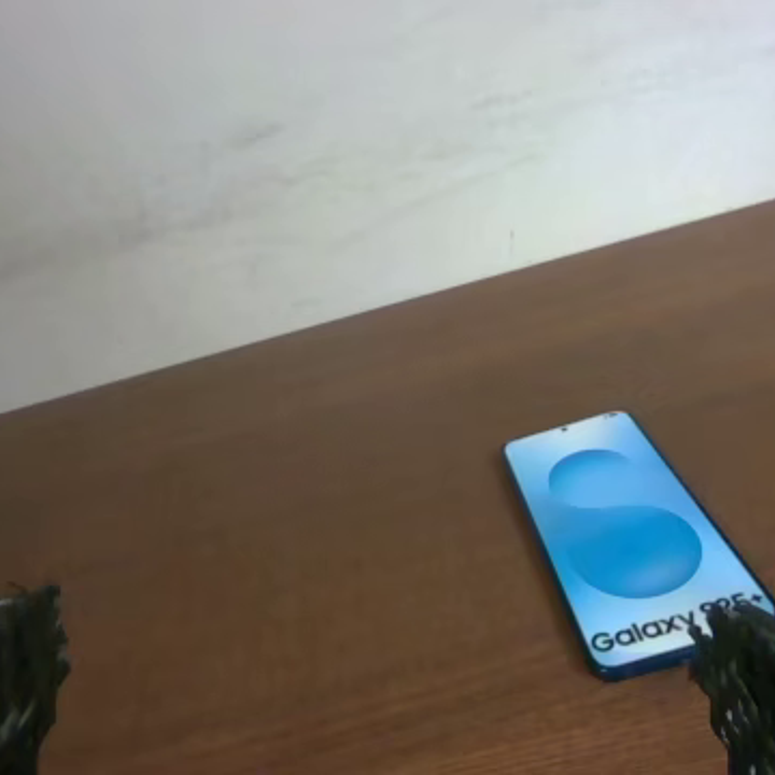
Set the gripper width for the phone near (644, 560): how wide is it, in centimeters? Around 7.5 centimeters.
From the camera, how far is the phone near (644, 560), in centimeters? Around 30.4 centimeters.
